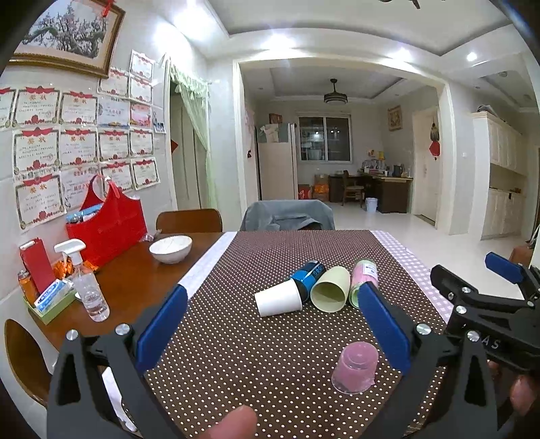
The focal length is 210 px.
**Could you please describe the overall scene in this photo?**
The photo shows a bright indoor room with white walls, seen over a long table with a dotted brown cover. Several cylindrical objects rest on the table, and parts of a black and blue gripper are visible at the edges. Framed sheets hang on the left wall, and a wide opening leads to another area with a desk and a window.

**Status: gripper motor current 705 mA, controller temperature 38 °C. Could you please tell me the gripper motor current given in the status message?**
The gripper motor current is 705 mA.

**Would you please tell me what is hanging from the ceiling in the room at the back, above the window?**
It is a dark ceiling fan or light fixture.

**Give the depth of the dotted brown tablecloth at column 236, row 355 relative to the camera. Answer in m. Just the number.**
0.316

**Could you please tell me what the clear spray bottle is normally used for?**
It is normally used for spraying liquid, such as a cleaner, onto surfaces.

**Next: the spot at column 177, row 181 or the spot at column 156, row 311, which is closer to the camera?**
spot at column 156, row 311

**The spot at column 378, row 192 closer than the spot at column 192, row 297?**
Nope.

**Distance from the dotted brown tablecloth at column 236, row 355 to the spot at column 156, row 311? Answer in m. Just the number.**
0.303

